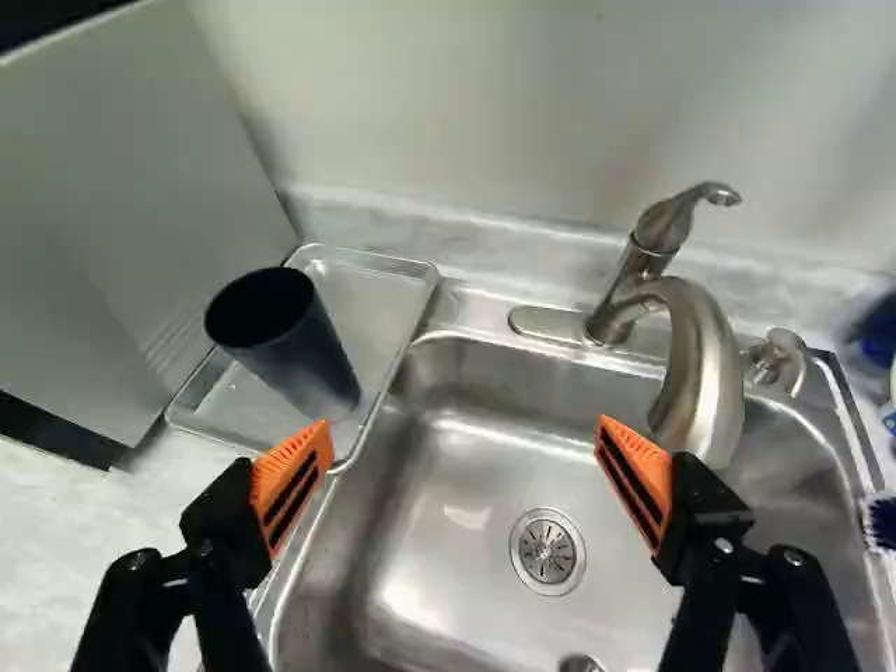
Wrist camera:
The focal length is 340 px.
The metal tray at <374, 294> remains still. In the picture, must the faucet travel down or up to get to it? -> Up.
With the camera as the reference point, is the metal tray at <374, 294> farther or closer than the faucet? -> Farther.
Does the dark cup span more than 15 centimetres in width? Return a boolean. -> False
